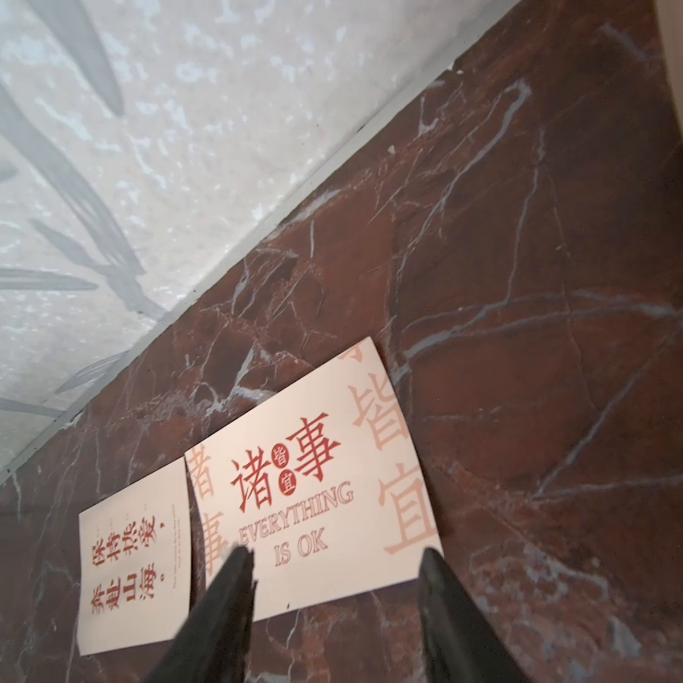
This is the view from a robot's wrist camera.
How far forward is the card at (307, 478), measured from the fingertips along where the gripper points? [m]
Approximately 0.081 meters.
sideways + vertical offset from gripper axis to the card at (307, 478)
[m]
Left by 0.013 meters and down by 0.053 meters.
